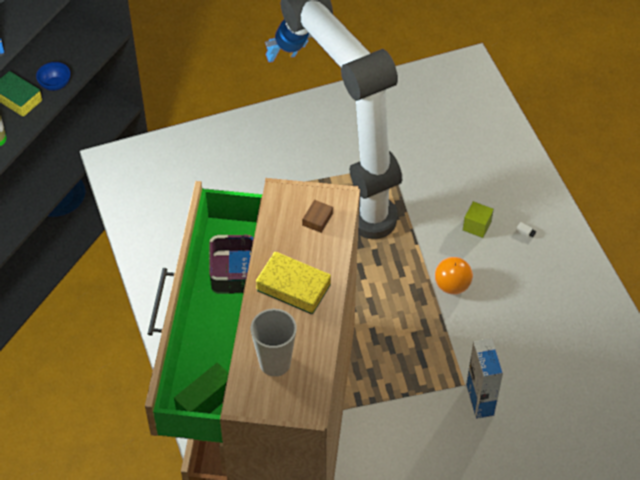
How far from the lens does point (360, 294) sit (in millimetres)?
3098

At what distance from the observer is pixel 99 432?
3709 mm

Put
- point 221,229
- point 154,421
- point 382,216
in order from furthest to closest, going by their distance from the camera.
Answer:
1. point 382,216
2. point 221,229
3. point 154,421

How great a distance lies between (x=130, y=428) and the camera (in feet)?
12.190

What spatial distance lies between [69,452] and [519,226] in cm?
133.0

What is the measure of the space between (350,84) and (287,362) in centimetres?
70.8

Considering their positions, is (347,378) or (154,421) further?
(347,378)

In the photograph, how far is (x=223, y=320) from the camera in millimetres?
2630

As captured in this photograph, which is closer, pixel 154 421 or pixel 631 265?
pixel 154 421

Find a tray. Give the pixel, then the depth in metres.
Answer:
(229,263), 2.701 metres

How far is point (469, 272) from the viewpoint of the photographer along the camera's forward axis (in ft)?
10.034

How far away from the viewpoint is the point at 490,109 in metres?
3.411

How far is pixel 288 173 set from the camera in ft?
10.813

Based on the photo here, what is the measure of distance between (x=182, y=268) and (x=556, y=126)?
79.99 inches

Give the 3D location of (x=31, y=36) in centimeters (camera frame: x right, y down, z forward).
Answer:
(-67.2, -47.4, 331.4)

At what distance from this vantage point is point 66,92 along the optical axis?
3599mm

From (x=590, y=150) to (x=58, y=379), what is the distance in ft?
5.588

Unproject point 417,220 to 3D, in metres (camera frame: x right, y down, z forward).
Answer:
(0.220, -0.044, 3.217)
